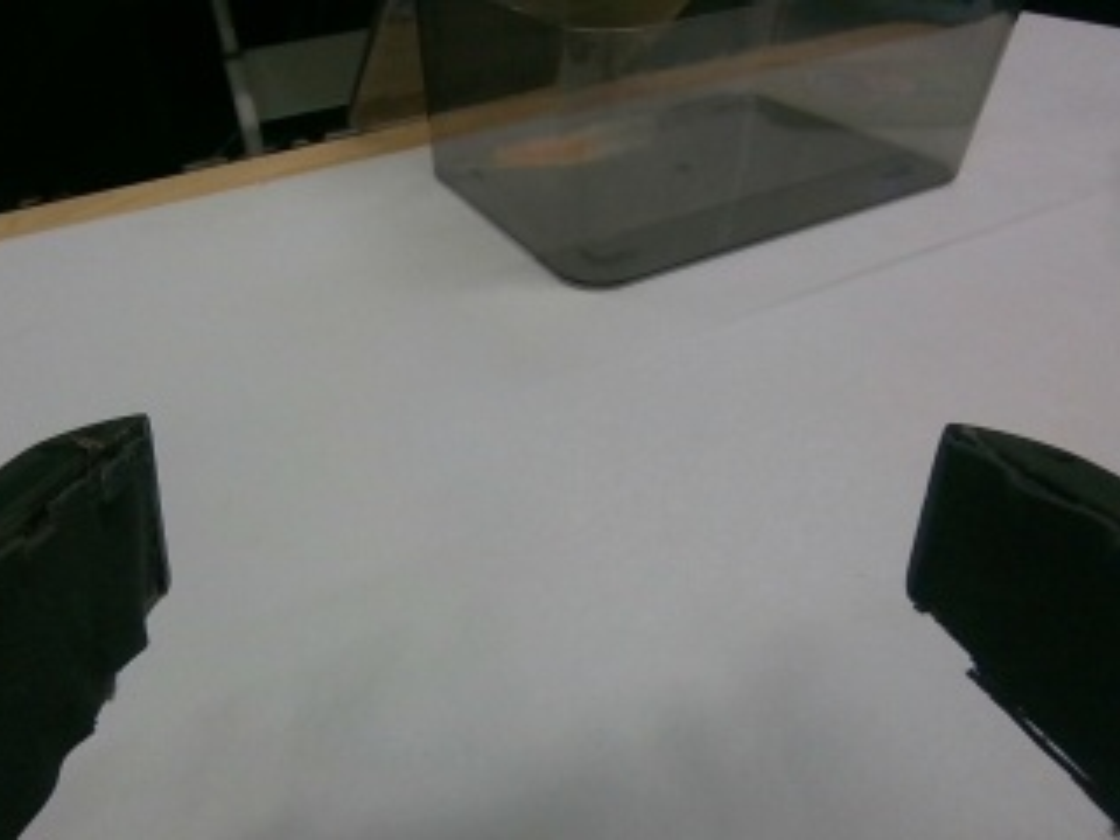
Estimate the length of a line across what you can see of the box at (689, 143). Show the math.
True size: about 25.5 cm
Opposite edges: (432, 143), (967, 143)
Size in the image = 967 - 432 = 535 px
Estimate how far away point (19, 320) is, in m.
0.325
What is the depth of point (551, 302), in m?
0.308
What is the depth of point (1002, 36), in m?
0.327
